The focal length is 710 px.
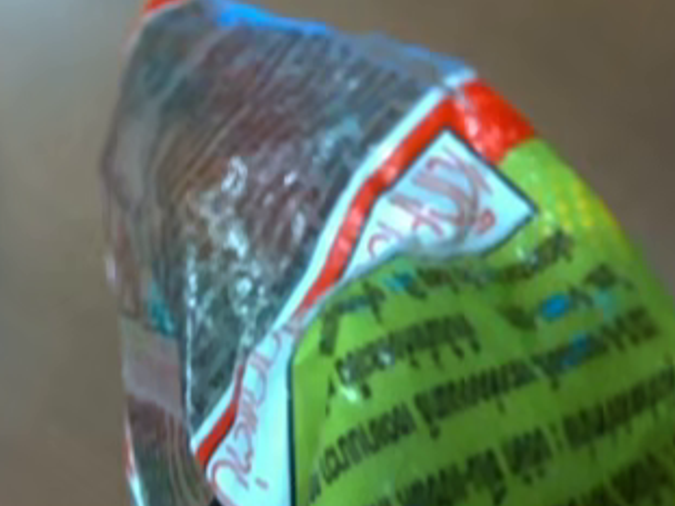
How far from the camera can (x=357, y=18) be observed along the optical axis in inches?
11.02

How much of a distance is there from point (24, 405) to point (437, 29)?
0.246 metres

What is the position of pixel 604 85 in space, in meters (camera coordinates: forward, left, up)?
(0.284, -0.108, 0.068)

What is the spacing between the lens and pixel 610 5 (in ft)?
0.908

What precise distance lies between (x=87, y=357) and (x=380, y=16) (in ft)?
0.642

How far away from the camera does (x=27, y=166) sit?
0.297 metres

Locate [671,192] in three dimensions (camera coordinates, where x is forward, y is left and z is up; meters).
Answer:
(0.293, -0.138, 0.026)

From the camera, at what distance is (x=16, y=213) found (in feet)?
0.991

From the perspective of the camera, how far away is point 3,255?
0.306m

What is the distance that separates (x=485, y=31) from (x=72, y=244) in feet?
0.645

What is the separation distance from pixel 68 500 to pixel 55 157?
0.525ft

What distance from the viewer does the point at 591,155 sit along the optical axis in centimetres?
29.0

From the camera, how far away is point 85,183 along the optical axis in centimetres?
29.8

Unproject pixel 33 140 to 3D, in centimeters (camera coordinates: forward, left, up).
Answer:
(29.4, 13.0, 4.8)

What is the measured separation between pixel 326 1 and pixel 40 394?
215mm

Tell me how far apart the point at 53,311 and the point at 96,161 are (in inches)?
2.78

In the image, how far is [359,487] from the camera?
0.202ft

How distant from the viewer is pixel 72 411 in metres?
0.322
